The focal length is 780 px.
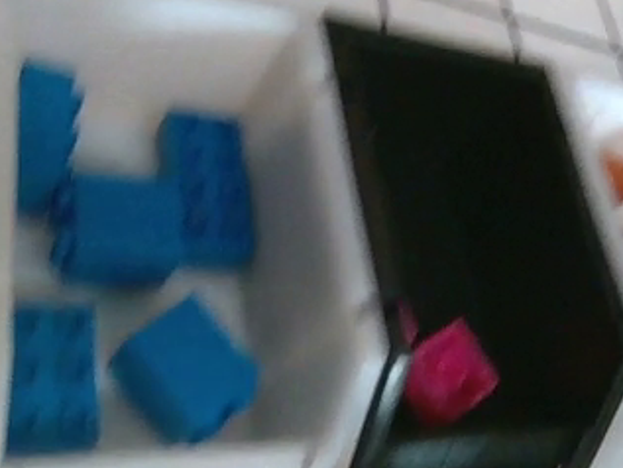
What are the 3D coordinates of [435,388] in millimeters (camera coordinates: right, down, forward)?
(50, 63, 316)

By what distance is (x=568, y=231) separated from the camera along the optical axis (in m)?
0.326

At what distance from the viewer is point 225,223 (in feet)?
1.002

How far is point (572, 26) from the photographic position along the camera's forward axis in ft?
1.741

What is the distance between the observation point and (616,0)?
574mm

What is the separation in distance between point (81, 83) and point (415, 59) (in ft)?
0.441

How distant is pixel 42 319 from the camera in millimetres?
257

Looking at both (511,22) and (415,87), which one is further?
(511,22)

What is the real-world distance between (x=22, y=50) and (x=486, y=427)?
0.221m

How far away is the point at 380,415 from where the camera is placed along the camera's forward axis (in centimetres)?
25.5

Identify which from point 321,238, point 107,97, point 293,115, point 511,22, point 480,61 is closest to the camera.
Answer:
point 321,238

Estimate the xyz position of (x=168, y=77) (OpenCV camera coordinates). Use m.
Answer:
(-0.057, -0.062, 0.309)

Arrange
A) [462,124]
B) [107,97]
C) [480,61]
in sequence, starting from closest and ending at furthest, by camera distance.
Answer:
[107,97] → [480,61] → [462,124]

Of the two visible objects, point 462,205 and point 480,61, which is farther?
point 462,205

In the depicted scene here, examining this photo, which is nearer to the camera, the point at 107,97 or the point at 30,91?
the point at 30,91

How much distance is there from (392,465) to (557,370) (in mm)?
97

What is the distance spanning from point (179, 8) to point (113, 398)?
14.1 centimetres

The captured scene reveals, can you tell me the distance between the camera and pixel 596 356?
1.017 ft

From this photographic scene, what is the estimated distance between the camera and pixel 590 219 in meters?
0.324

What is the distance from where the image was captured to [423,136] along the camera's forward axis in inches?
14.92

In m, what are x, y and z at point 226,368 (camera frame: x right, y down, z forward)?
(-0.029, 0.046, 0.268)

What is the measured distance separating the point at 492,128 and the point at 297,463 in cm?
19.4

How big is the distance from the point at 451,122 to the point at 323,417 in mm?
173
